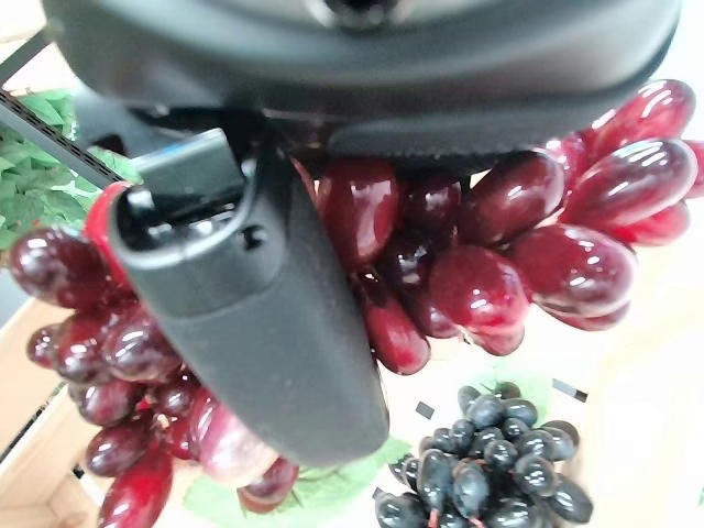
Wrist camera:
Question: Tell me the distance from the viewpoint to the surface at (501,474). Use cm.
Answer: 18.8 cm.

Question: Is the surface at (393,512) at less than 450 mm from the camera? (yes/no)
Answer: Yes.

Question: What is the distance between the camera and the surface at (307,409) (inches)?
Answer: 2.9 in.

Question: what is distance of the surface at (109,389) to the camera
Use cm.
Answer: 9.2 cm.

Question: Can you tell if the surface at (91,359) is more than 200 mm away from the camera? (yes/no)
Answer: No.

